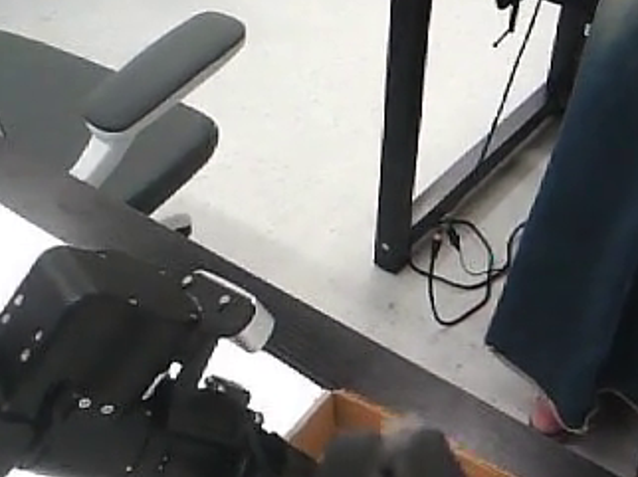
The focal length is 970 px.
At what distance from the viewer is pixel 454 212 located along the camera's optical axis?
2.003m

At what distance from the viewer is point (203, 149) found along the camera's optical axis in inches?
59.58

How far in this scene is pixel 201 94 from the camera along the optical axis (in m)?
2.337

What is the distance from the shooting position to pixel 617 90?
1118 mm

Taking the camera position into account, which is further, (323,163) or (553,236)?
(323,163)

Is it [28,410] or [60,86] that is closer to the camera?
[28,410]

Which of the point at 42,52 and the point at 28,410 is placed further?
the point at 42,52

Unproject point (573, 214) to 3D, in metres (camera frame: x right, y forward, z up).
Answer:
(0.331, 1.244, 0.031)

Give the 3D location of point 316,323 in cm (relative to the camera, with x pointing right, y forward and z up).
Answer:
(-0.2, 77.1, -6.8)

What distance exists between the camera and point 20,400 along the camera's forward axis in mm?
421

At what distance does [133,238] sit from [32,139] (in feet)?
2.213

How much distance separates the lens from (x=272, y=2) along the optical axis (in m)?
2.676

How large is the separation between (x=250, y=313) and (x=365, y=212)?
4.988ft

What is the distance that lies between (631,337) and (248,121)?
1.190m

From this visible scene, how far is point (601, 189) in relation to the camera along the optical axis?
1.204m

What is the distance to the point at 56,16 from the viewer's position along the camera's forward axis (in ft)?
8.572

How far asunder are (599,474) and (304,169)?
1.512m

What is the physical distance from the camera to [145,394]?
0.471 metres

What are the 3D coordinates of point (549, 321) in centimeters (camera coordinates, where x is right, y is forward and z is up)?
(32.8, 136.1, -11.8)

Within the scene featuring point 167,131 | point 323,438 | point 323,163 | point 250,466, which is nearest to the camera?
point 250,466

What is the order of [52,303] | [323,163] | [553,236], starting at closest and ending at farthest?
[52,303] < [553,236] < [323,163]

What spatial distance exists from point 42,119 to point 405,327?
0.720m

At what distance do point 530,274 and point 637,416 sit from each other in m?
0.423
